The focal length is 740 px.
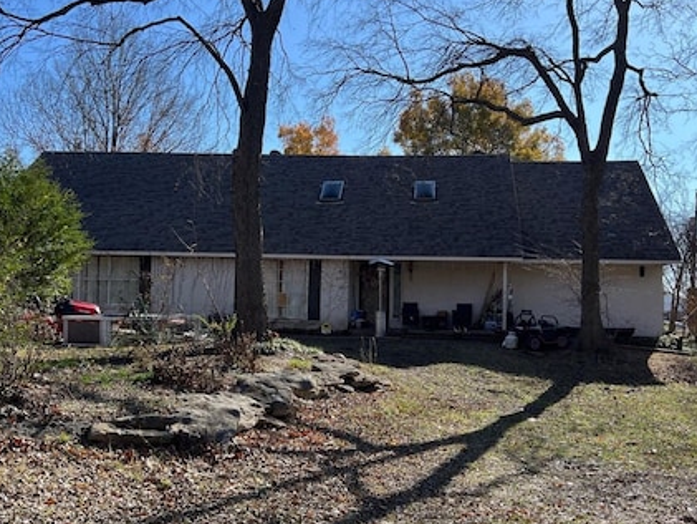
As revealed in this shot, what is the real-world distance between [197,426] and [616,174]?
20683 mm

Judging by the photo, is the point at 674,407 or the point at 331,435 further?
the point at 674,407

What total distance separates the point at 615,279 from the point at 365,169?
8592 millimetres

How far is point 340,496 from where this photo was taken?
5.97 m

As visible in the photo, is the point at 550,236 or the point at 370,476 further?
the point at 550,236

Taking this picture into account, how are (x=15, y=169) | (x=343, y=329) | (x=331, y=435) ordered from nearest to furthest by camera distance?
(x=331, y=435)
(x=15, y=169)
(x=343, y=329)

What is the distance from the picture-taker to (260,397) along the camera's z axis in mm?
8459

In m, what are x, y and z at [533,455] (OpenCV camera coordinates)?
(2.10, 2.19, 8.27)

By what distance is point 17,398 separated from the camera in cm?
680

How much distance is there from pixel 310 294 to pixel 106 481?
16.2 metres

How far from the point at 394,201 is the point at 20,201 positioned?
41.0 feet

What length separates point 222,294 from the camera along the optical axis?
21.6 meters

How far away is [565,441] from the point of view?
9.15 m

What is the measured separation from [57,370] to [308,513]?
503 centimetres

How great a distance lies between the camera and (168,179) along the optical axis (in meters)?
24.3

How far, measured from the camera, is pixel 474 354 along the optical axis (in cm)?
1677

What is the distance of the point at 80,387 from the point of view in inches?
317

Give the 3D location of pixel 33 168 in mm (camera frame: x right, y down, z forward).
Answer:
(-6205, -1835, 14798)

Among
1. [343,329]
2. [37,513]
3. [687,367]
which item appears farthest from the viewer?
[343,329]

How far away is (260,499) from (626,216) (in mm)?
19563

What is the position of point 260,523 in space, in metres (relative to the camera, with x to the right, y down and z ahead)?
(-0.61, 1.83, 5.11)

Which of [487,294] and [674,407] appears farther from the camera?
[487,294]

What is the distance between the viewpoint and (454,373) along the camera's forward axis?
559 inches
